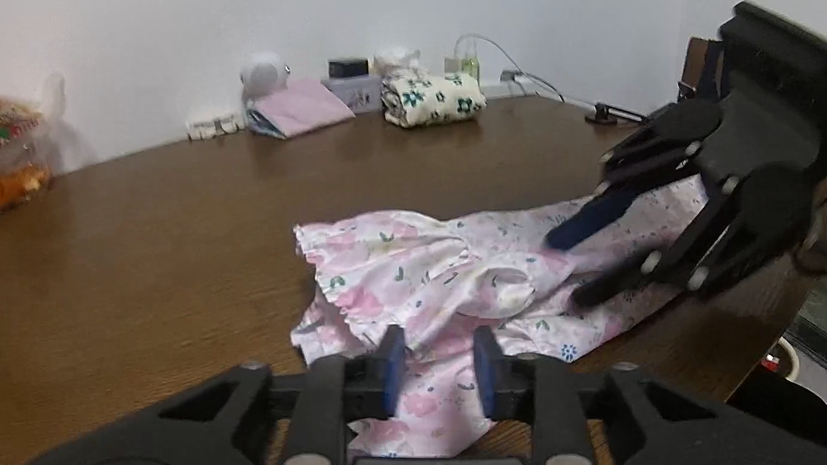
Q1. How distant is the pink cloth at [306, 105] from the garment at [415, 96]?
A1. About 0.188m apart.

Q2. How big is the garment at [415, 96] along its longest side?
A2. I make the garment at [415, 96] about 0.155m.

